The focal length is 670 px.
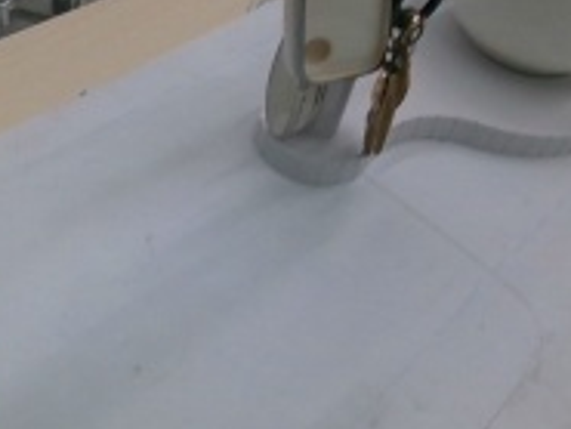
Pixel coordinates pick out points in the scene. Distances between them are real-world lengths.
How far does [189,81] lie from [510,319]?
0.643 ft

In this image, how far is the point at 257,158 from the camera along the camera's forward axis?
328 mm

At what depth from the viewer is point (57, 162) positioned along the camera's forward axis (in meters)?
0.300

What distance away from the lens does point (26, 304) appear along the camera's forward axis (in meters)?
0.250

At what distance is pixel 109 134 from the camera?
31.8cm

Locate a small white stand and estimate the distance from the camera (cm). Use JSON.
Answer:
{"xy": [307, 149], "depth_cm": 31.9}

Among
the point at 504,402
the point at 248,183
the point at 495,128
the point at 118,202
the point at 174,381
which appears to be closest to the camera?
the point at 174,381

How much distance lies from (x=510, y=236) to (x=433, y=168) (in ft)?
0.166

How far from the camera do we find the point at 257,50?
384 millimetres

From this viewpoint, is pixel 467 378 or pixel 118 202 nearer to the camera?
pixel 467 378

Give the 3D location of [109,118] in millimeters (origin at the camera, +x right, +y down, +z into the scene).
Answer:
(-87, -47, 324)

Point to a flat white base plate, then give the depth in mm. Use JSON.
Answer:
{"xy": [520, 131], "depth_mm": 361}

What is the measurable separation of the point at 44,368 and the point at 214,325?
0.220 feet

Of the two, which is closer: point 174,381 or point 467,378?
point 174,381

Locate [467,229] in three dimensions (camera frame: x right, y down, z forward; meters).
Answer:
(0.085, 0.008, 0.326)

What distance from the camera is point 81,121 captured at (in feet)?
1.049

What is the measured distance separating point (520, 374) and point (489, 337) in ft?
0.062

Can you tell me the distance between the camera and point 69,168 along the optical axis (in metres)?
0.299

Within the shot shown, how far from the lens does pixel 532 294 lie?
0.308 metres
